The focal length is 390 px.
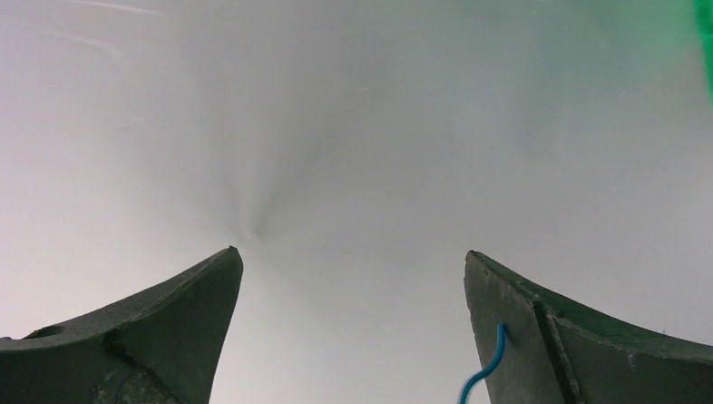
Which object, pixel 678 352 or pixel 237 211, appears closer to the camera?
pixel 678 352

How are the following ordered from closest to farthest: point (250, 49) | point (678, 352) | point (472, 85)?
point (678, 352) → point (250, 49) → point (472, 85)

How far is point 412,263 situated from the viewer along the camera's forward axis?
0.189 meters

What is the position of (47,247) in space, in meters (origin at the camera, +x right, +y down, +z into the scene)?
(-0.116, 0.017, 0.144)

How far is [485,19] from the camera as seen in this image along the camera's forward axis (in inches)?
6.17

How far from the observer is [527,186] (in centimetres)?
19.0

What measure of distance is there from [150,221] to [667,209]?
26.6 centimetres

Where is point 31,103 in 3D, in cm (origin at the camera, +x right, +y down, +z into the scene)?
(-10.7, -3.2, 12.8)

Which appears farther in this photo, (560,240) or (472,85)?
(560,240)

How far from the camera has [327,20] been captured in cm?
14.2

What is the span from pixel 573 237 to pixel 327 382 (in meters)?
0.151

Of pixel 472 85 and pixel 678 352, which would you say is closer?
pixel 678 352

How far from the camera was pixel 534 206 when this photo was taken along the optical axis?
19.6 centimetres

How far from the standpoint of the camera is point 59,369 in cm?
5.5

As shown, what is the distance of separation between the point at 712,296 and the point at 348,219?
0.865 ft

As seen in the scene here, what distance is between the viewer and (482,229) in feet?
0.630

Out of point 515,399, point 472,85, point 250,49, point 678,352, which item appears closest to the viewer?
point 678,352

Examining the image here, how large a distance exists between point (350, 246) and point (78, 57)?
122mm

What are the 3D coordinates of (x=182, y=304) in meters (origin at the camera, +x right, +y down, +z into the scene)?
(-0.043, 0.025, 0.096)

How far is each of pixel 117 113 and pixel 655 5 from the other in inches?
8.91

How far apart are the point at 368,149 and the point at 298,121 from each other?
3.1 centimetres

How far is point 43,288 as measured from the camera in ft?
0.488

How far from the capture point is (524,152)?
183 millimetres
